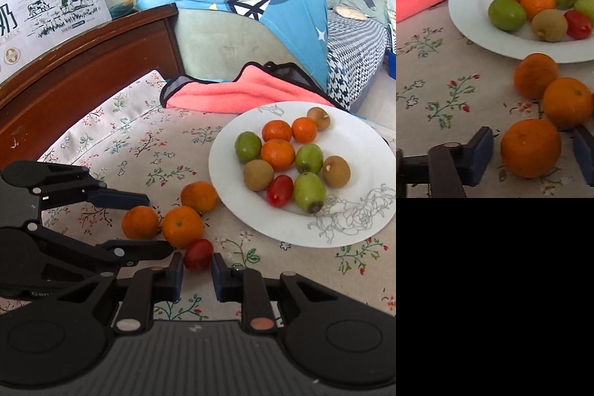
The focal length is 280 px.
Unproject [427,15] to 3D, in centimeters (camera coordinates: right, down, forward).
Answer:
(-7.5, -8.7, 28.2)

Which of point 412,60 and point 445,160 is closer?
point 445,160

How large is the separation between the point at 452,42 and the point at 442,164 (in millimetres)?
168

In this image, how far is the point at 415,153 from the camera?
0.562 ft

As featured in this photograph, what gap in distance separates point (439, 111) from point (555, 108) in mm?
81

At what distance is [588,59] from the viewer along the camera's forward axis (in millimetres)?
196

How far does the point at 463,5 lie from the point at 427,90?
0.10m

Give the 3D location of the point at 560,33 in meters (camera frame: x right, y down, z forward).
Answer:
(0.052, -0.052, 0.212)

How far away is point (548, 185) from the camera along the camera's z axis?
151 millimetres

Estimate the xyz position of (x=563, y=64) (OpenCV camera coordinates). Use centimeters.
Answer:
(5.3, -2.6, 20.8)

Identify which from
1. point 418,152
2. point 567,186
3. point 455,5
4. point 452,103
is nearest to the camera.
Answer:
point 567,186

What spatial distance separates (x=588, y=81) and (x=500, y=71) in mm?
68

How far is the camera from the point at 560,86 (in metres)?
0.16

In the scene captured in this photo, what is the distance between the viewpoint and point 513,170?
0.15 metres

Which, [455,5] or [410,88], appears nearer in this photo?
[410,88]

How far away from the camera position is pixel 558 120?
0.16 metres

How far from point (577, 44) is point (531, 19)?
0.161 feet

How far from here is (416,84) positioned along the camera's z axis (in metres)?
0.21

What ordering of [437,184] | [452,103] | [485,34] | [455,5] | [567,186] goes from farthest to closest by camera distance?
1. [455,5]
2. [485,34]
3. [452,103]
4. [567,186]
5. [437,184]

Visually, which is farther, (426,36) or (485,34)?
(426,36)

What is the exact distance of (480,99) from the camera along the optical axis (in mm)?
197

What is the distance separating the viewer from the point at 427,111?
0.636ft

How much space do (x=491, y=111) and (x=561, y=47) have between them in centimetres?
7.6
